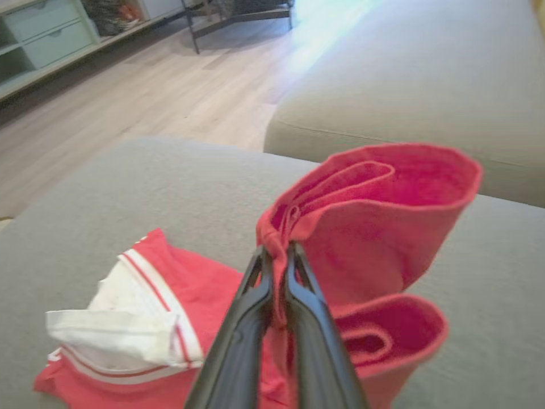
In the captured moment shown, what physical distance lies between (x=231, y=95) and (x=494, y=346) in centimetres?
149.8

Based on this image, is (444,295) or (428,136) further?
(428,136)

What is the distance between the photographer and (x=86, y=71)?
208.0 cm

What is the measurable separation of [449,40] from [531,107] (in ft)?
1.063

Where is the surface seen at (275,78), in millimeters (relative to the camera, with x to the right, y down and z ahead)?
(17, -678, 1570)

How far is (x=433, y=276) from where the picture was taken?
0.818 ft

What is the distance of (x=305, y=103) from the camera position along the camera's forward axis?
1.925ft

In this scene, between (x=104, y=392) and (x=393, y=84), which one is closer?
(x=104, y=392)

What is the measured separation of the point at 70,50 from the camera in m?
1.798

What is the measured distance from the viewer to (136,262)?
0.279 m

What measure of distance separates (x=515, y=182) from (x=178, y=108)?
1.423 meters

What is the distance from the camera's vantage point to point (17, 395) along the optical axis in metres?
0.235

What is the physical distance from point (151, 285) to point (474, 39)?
2.947ft

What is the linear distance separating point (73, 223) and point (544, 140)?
28.31 inches

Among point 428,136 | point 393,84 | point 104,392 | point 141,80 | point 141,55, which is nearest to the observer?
point 104,392

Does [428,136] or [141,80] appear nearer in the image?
[428,136]

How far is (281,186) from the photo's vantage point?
1.243 feet

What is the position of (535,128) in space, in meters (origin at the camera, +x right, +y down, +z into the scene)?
(0.430, -0.126, 0.450)

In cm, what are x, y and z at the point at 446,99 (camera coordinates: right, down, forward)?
(31.5, -19.0, 51.5)

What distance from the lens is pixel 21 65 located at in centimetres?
167.5

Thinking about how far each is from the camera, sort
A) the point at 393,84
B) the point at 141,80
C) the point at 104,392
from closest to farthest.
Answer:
the point at 104,392 → the point at 393,84 → the point at 141,80

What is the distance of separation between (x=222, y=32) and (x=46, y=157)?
5.390 feet

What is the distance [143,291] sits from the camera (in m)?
0.253
